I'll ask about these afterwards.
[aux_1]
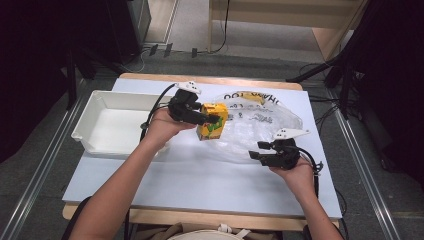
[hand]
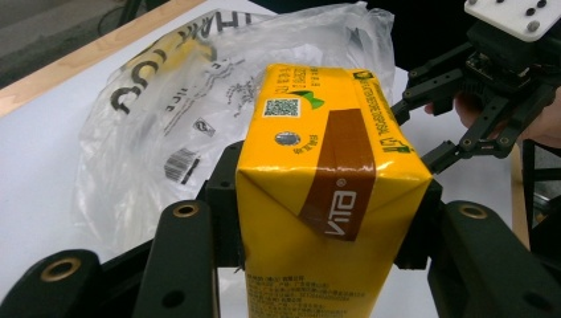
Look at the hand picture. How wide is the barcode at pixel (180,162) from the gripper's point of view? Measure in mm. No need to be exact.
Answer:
25 mm.
